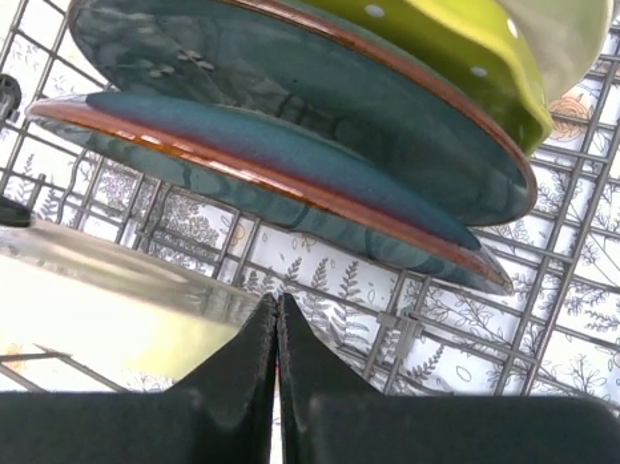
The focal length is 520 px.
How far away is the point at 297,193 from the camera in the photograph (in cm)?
13.4

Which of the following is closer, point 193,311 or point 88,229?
point 193,311

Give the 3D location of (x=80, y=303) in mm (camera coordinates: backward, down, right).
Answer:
(-122, 17, -55)

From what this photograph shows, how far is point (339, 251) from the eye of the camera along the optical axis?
33.7 cm

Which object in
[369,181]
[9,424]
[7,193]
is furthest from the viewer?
[7,193]

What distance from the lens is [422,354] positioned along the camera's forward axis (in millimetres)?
314

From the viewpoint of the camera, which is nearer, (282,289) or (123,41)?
(123,41)

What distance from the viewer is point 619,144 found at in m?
0.296

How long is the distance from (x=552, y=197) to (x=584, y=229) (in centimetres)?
2.6

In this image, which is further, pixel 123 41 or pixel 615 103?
pixel 615 103

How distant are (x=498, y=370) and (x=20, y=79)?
1.430 feet

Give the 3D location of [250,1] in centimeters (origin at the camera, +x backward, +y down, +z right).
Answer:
(-14.1, -6.2, -1.6)

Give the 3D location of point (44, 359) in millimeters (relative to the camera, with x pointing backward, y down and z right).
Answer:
(-387, 98, -204)

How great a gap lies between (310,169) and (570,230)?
0.218 m

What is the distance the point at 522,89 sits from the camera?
18.1cm

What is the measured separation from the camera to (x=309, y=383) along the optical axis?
8.3 centimetres

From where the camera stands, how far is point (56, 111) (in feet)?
0.503

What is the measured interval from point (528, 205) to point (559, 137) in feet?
0.432

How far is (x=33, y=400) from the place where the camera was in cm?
3.3

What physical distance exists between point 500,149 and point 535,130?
0.054 metres

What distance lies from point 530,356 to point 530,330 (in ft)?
0.069

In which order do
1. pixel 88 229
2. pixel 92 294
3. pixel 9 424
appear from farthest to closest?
pixel 88 229
pixel 92 294
pixel 9 424

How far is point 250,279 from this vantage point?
349 mm
